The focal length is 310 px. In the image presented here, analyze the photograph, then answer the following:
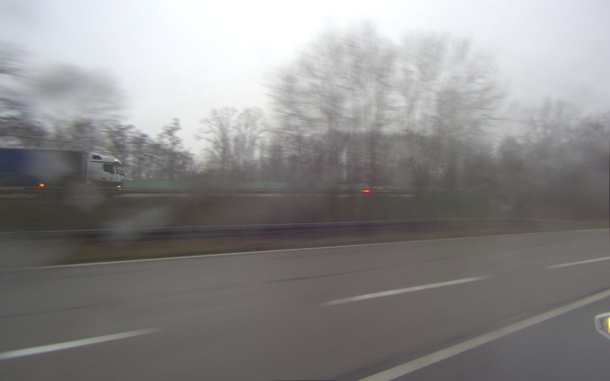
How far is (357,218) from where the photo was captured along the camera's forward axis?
1082 cm

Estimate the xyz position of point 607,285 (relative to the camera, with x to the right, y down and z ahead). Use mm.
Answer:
(5108, 1519, 5314)

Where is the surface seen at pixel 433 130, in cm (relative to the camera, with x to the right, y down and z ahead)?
(1015, -478, 2521)

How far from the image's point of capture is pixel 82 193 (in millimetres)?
18689

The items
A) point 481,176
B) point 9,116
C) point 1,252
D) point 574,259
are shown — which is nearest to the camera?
point 1,252

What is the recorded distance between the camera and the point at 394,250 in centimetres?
816

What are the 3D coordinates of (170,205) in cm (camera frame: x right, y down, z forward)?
(-875, 79, 1995)

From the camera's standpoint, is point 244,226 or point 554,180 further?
point 554,180

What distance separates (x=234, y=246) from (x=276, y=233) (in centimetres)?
173

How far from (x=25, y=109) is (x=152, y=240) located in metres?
15.2

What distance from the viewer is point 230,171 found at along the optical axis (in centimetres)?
2102

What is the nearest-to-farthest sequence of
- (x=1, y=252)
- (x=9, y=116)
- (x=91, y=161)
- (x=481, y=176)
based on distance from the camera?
(x=1, y=252)
(x=9, y=116)
(x=91, y=161)
(x=481, y=176)

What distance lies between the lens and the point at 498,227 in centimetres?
1351

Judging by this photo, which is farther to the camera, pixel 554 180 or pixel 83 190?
pixel 554 180

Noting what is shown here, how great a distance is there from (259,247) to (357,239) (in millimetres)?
3155

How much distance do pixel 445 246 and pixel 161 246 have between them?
25.3 feet

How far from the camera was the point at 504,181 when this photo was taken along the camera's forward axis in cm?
2320

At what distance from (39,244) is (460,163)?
25.0 meters

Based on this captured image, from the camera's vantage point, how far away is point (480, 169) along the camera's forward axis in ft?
76.4

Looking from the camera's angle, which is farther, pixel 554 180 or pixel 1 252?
pixel 554 180

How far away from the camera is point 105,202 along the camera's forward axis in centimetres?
2011

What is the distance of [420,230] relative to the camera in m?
12.4

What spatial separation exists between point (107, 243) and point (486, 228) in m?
13.2
